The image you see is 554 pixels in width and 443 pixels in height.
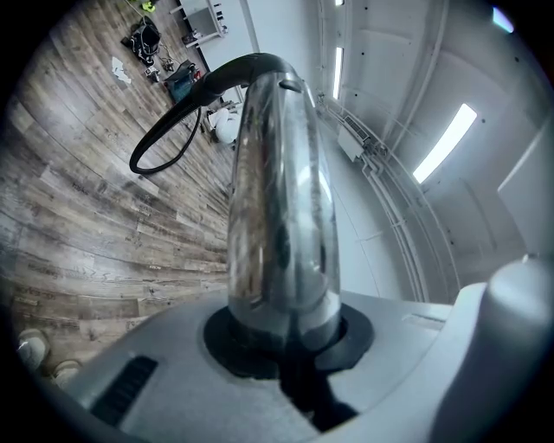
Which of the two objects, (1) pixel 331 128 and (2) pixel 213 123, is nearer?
(2) pixel 213 123

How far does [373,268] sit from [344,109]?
367.8 centimetres

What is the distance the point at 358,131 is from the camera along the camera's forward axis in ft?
7.481

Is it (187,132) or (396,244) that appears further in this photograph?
(396,244)

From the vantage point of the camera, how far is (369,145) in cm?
237.9

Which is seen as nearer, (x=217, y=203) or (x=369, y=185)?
(x=217, y=203)

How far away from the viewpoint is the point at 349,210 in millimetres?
2601

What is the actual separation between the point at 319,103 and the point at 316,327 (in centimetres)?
531.4

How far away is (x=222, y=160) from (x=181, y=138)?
1.181 metres

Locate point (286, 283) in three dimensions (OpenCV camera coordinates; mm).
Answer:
(3, 31, 59)

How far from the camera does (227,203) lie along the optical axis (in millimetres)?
2112

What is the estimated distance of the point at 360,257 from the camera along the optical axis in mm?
2221

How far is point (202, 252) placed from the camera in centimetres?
115.5

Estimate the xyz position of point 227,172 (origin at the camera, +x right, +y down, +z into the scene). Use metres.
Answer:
(-1.092, -0.953, 2.471)

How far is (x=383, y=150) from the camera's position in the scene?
1.772 m

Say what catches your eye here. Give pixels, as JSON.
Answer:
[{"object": "tube", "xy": [281, 216]}, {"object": "hose", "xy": [177, 112]}]

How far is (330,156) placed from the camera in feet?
10.588

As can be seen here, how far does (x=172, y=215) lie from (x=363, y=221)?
9.961ft
